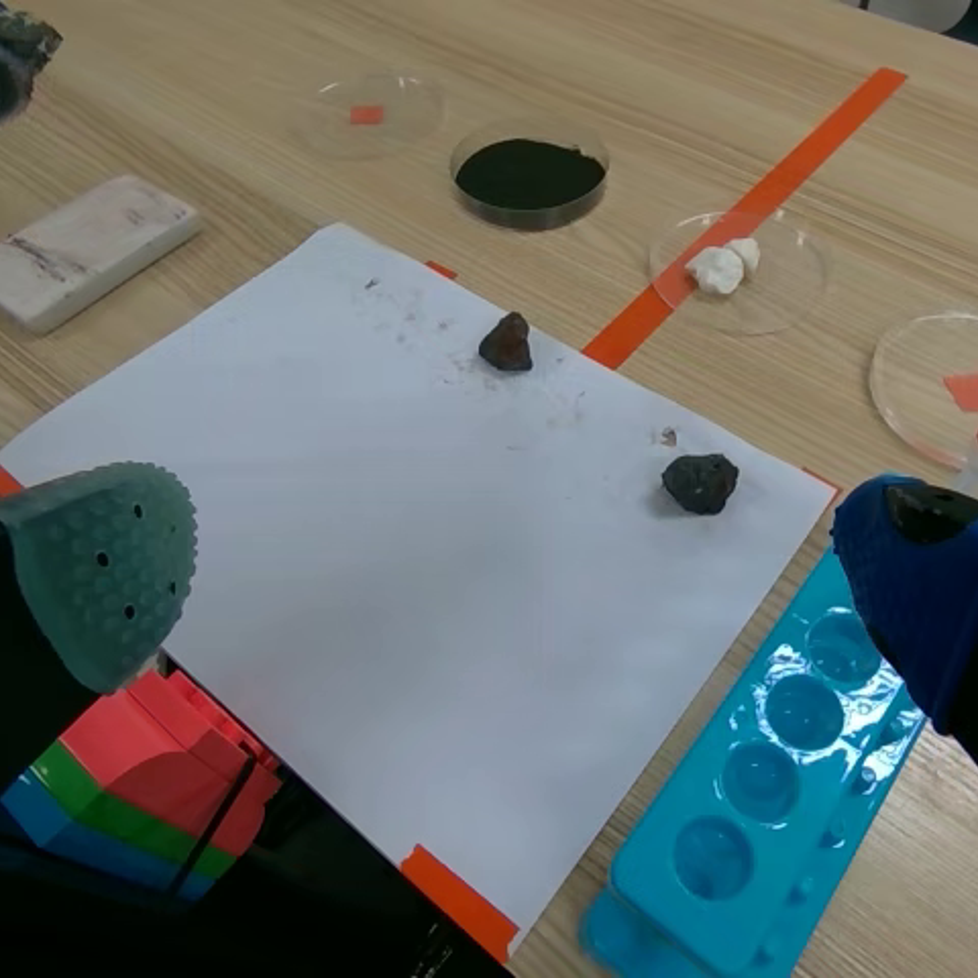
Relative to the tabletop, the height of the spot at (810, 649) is 1.7 centimeters.
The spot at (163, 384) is 0.0 centimeters above the tabletop.
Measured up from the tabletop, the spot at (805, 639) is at 1.7 centimeters.
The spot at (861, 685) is 2.3 centimeters above the tabletop.
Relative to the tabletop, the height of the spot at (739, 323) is 0.0 centimeters.
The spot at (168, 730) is 2.4 centimeters above the tabletop.
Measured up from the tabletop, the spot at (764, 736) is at 2.9 centimeters.
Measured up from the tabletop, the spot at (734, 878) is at 2.8 centimeters.
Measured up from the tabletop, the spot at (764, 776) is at 2.7 centimeters.
